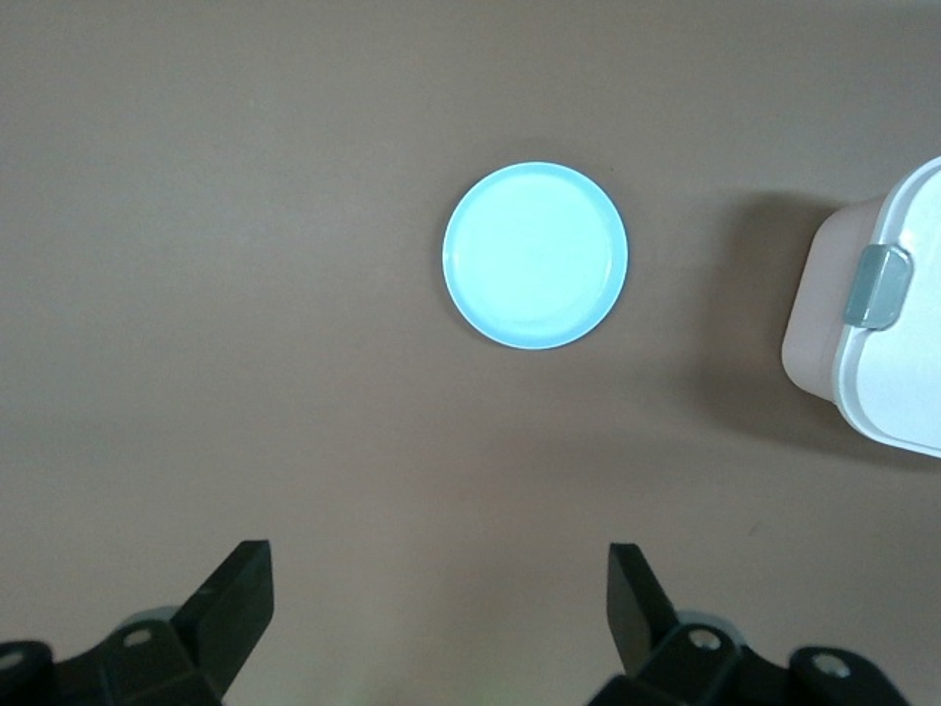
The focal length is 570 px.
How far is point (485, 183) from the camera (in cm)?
56.6
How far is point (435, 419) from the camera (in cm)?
61.4
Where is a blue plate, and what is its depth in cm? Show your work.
Pixel: (534, 239)
Opposite edges: (469, 321), (600, 189)
Size in the image = √((600 − 469)² + (321 − 189)²) = 186 px
Physical size ≈ 18.6 cm
Depth = focal length × physical size ÷ size in the image = 570 × 18.6 ÷ 186 = 57.0 cm
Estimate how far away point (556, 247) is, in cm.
58.4
